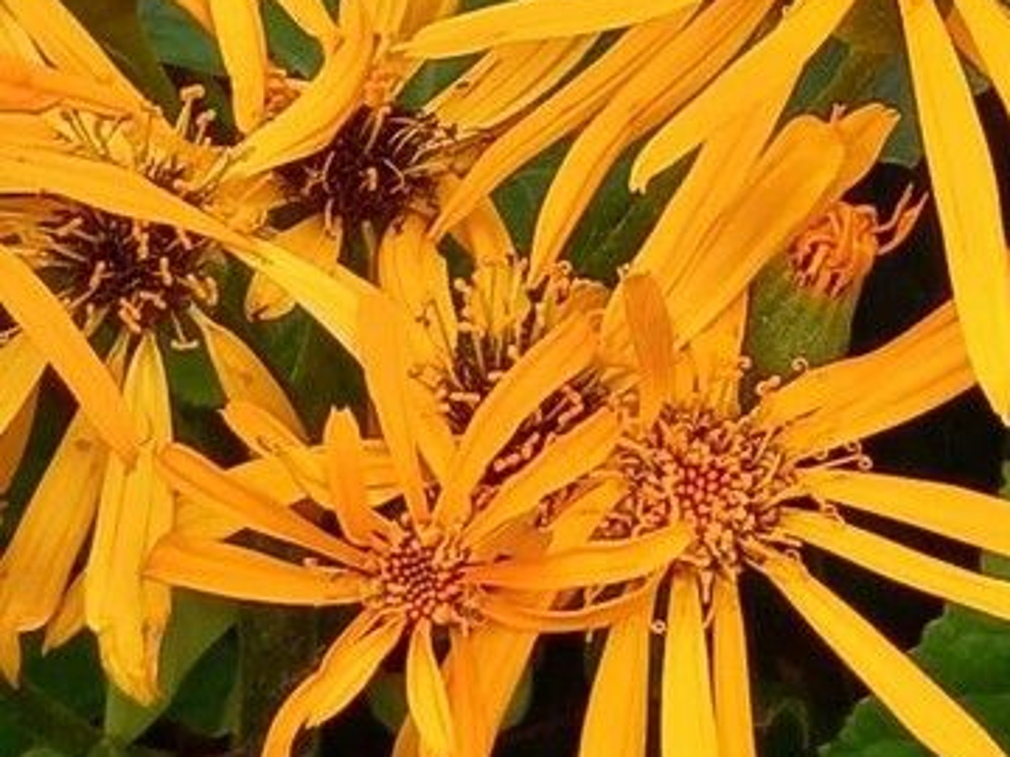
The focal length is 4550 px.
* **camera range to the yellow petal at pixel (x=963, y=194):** 14.3 in.
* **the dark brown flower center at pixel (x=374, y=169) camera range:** 14.9 in.
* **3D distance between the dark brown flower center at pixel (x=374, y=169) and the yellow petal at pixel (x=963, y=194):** 2.0 in.
